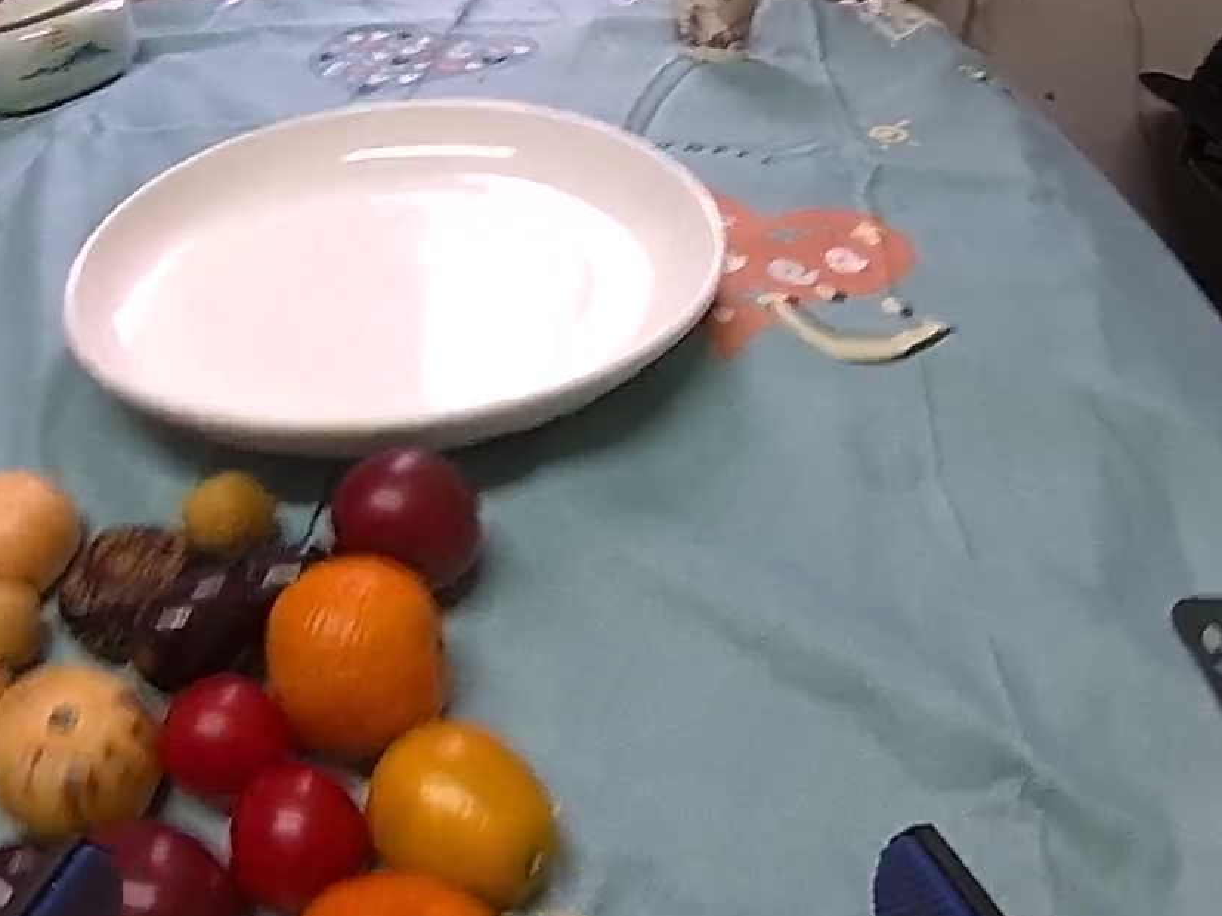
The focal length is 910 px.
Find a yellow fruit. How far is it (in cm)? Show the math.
Pixel: (458, 811)
Opposite edges: (372, 774), (555, 843)
Apparent size = √((555 − 372)² + (843 − 774)²) = 196 px
Actual size ≈ 4.1 cm
Distance = focal length × actual size / apparent size = 910 × 4.1 / 196 = 19.0 cm
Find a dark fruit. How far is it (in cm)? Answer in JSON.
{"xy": [181, 904], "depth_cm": 16.3}
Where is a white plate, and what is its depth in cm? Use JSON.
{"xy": [410, 271], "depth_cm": 35.5}
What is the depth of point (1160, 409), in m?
0.29
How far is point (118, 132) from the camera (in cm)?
50.2
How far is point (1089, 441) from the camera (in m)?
0.28
